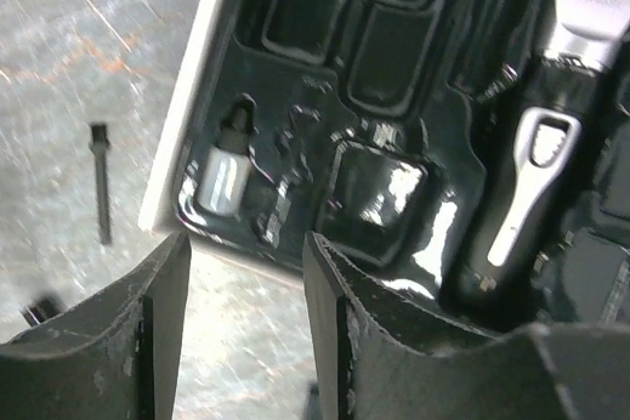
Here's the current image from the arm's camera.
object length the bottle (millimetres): 55
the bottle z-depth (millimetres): 239
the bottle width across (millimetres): 22
